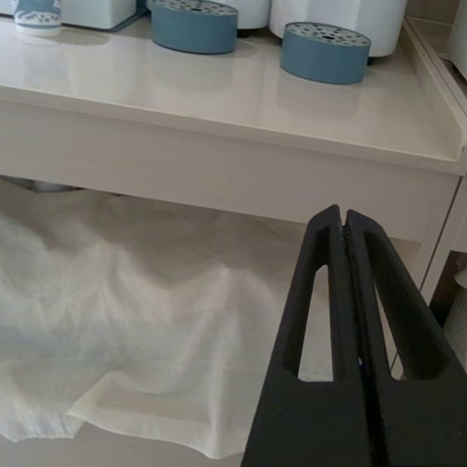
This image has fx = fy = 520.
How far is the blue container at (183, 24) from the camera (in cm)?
69.1
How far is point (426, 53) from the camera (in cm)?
79.9
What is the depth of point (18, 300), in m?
0.785
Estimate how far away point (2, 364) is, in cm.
78.9
